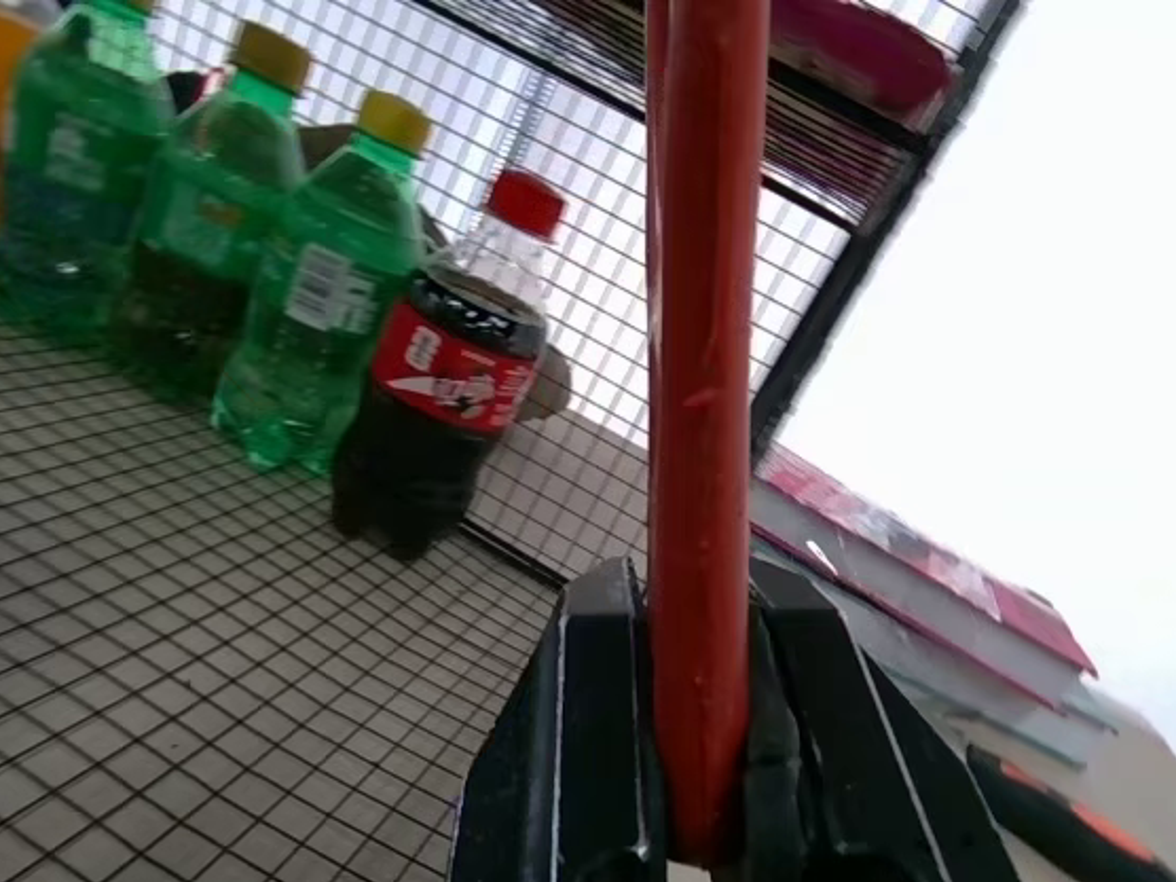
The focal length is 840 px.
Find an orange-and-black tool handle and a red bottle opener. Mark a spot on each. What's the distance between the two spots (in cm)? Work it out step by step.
Orange-and-black tool handle: at (1094, 849), depth ≈ 38.9 cm
Red bottle opener: at (703, 381), depth ≈ 5.9 cm
Gap in the image plane ≈ 28.6 cm
Depth gap = 38.9 − 5.9 = 33.0 cm
Distance = √(gap in the image plane² + depth gap²) = √(28.6² + 33.0²) = 43.7 cm
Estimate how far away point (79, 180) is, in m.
0.325
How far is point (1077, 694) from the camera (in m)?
0.494
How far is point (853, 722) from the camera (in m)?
0.065
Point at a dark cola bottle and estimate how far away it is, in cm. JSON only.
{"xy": [438, 390], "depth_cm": 30.5}
